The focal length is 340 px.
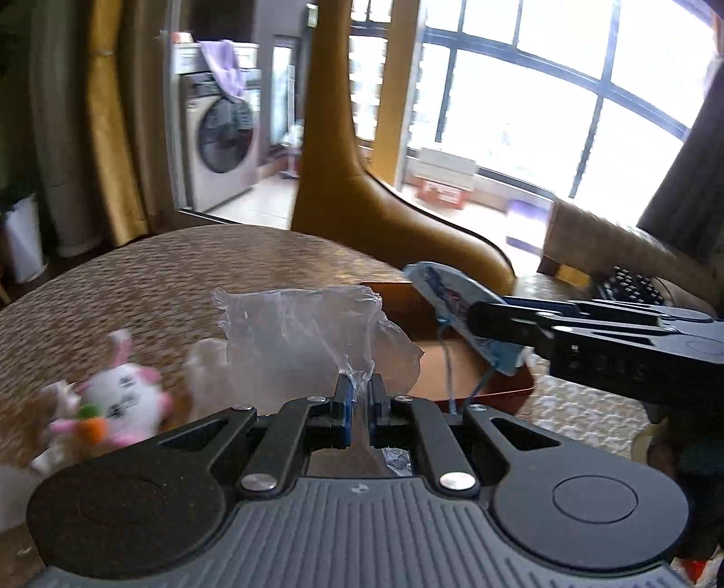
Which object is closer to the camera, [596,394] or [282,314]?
[282,314]

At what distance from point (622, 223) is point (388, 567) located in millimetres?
920

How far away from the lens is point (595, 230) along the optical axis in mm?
633

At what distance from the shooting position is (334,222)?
0.851 metres

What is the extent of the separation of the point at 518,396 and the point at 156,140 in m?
1.662

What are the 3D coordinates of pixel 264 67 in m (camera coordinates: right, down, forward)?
(-0.626, -1.539, 1.782)

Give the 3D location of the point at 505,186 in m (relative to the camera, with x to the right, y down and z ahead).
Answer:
(1.053, -0.822, 2.178)

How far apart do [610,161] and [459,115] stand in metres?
1.188

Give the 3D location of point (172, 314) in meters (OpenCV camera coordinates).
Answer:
(-0.261, 0.019, 0.421)

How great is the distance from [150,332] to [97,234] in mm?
1451

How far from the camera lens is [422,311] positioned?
447 mm

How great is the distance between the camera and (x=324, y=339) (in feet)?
0.580

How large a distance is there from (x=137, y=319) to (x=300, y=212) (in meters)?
0.575

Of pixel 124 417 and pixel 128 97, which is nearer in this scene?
pixel 124 417

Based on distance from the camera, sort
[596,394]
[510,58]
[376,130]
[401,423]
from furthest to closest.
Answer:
[510,58] > [376,130] > [596,394] > [401,423]

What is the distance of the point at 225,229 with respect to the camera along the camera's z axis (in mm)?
614

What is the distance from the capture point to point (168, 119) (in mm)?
1195

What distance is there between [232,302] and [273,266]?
346 millimetres

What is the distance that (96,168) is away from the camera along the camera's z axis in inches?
42.36

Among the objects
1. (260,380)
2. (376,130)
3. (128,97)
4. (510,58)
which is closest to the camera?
(260,380)

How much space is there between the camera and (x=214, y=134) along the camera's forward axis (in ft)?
5.193

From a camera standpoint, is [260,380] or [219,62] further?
[219,62]

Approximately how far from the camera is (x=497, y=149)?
2.136 meters
